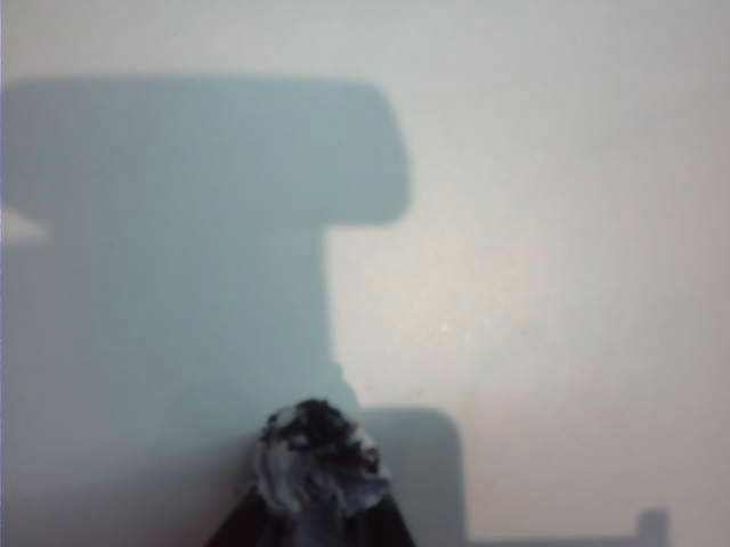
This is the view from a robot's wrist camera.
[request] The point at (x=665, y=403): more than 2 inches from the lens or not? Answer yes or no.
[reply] yes
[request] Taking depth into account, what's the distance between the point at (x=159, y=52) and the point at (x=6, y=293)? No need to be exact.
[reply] 2 inches
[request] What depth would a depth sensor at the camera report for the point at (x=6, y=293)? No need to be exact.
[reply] 4 inches
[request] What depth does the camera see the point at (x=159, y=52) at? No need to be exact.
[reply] 4 inches
